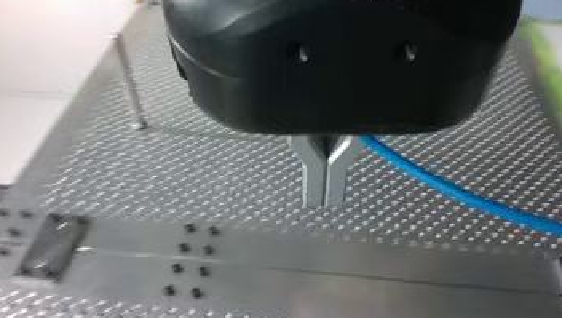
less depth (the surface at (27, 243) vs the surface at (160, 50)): the surface at (27, 243)
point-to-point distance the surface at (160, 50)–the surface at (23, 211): 0.422 m
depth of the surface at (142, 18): 1.029 m
